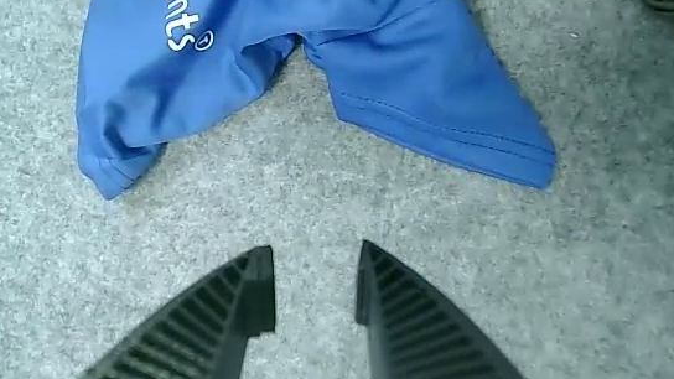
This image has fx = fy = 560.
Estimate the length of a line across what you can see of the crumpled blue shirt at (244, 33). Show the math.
Actual size ~ 20.7 cm
Opposite edges: (83, 33), (482, 33)
Size in pixels = 482 - 83 = 399 px
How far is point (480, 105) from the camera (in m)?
0.255
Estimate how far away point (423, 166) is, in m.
0.276
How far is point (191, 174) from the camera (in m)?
0.311
